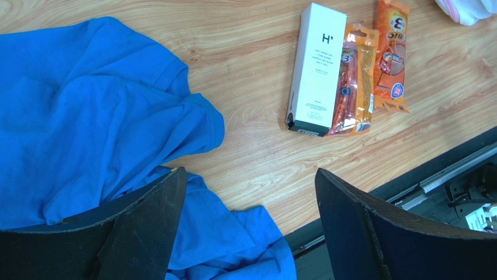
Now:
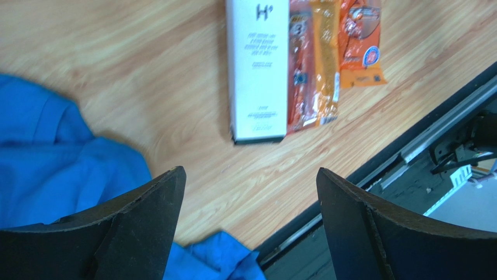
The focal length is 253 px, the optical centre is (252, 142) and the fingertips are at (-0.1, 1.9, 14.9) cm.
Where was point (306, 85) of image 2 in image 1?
[349, 97]
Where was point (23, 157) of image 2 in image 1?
[146, 93]
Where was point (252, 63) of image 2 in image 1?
[314, 69]
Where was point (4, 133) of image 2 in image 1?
[138, 74]
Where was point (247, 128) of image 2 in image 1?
[303, 113]
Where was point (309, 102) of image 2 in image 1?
[349, 110]
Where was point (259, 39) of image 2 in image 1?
[321, 54]
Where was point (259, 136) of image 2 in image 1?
[311, 123]
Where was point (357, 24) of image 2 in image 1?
[388, 64]
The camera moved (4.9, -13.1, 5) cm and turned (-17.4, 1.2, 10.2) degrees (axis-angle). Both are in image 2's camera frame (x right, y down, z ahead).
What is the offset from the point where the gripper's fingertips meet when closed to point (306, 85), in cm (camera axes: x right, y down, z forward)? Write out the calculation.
In image 1: (349, 97)
Lens distortion: small
With the camera's turn undone = (349, 97) rotated by (17.4, -1.2, -10.2) degrees = (336, -7)
Disparity in y = -7 - 85 = -92 px
Pixels from centre = -7 - 142 = -149 px
Depth = (focal length * move down - pixels from centre * move ahead) / disparity = (253 * (-13.1) - (-149) * 5) / (-92) = (-3314.3 - (-745)) / (-92) = -2569.3 / (-92) = 27.9 cm
Right of the camera = (x - centre x) * depth / focal length = (306 - 252) * 27.9 / 253 = 6.0 cm
Down from the camera = (y - centre y) * depth / focal length = (85 - 142) * 27.9 / 253 = -6.3 cm
From the fingertips = (right, down, depth) - fingertips = (6.0, -6.3, 27.9) - (-0.1, 1.9, 14.9) = (6.1, -8.2, 13.0) cm
Between the fingers? no
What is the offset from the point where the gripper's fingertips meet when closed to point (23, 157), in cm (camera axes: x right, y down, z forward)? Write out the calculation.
In image 1: (146, 93)
Lens distortion: small
With the camera's turn undone = (146, 93) rotated by (17.4, -1.2, -10.2) degrees = (113, 29)
Disparity in y = 29 - 157 = -128 px
Pixels from centre = 29 - 142 = -113 px
Depth = (focal length * move down - pixels from centre * move ahead) / disparity = (253 * (-13.1) - (-113) * 5) / (-128) = (-3314.3 - (-565)) / (-128) = -2749.3 / (-128) = 21.5 cm
Right of the camera: about -19.7 cm
Down from the camera: about 1.3 cm
From the fingertips = (right, down, depth) - fingertips = (-19.7, 1.3, 21.5) - (-0.1, 1.9, 14.9) = (-19.6, -0.6, 6.6) cm
Between the fingers? no
